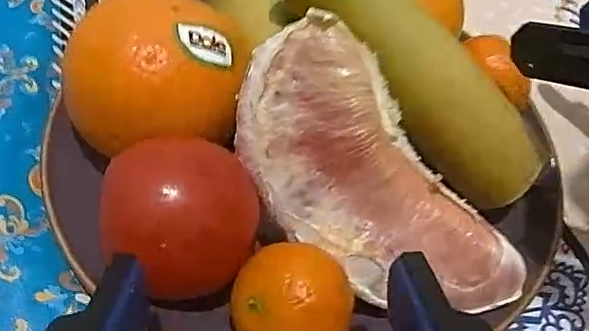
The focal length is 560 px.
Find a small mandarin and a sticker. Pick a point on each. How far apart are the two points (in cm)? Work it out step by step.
Small mandarin: at (288, 306), depth ≈ 13.4 cm
Sticker: at (205, 47), depth ≈ 17.1 cm
Difference across the image ≈ 7.4 cm
Depth difference = 17.1 − 13.4 = 3.7 cm
Distance = √(difference across the image² + depth difference²) = √(7.4² + 3.7²) = 8.3 cm
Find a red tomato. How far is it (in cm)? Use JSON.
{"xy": [178, 216], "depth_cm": 14.0}
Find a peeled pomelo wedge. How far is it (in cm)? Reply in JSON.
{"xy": [359, 174], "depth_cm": 15.6}
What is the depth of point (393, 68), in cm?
17.8
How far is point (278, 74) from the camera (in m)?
0.152
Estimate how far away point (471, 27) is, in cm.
27.6
